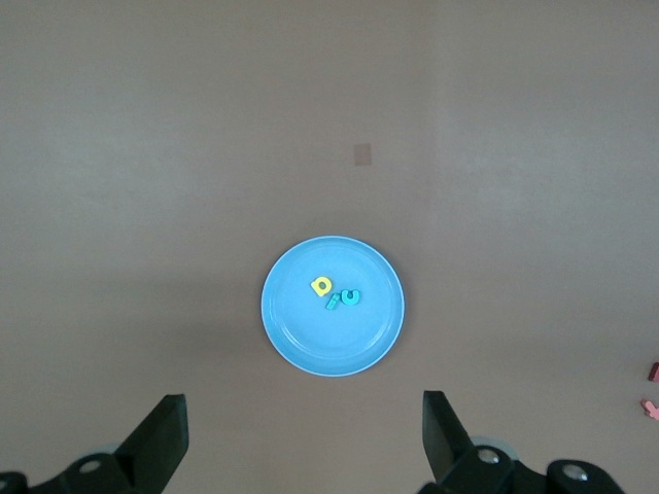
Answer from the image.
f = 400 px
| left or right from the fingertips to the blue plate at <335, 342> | Right. |
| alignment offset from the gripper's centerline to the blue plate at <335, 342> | 1.3 centimeters right, then 10.4 centimeters down. |
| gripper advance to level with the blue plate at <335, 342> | 40.2 centimeters. |
